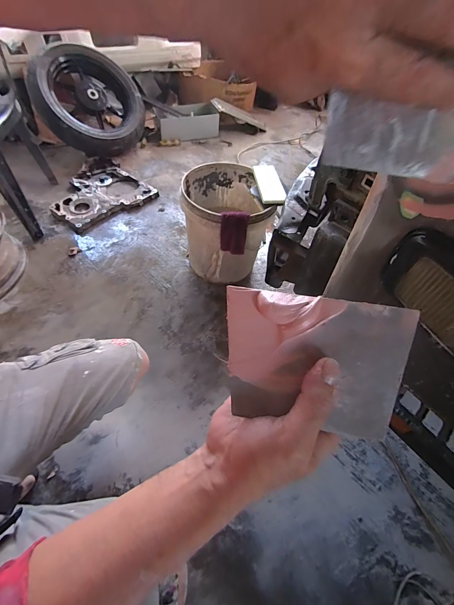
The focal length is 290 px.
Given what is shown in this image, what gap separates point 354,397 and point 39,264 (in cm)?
124.5

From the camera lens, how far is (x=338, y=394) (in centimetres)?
21.7

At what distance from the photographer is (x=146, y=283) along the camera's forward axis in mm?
1078

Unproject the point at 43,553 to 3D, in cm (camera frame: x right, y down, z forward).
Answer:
(-14.5, 19.9, 22.6)

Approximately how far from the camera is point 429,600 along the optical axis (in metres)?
0.67

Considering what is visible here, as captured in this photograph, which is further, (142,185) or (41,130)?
(41,130)

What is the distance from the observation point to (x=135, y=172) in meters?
1.58

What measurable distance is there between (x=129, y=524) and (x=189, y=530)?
1.87 inches

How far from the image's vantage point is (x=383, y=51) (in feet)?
0.51

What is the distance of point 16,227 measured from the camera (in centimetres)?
123.8

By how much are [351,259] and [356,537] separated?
733 mm

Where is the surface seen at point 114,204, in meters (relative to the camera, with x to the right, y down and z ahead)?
(-0.520, -0.452, 1.338)

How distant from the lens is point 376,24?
148 millimetres

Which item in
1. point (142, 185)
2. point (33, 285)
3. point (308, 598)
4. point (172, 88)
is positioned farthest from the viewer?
point (172, 88)

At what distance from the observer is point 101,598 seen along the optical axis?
0.19m

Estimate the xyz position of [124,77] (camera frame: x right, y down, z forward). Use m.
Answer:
(-0.570, -1.257, 1.620)

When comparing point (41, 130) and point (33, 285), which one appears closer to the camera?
point (33, 285)

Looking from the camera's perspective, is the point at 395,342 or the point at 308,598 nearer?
the point at 395,342

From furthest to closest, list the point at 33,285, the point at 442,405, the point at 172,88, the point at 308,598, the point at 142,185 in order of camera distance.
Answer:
the point at 172,88, the point at 142,185, the point at 33,285, the point at 308,598, the point at 442,405

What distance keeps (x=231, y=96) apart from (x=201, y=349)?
189.0 centimetres

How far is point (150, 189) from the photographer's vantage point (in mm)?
1420

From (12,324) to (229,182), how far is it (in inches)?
35.04

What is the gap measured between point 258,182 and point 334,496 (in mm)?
972
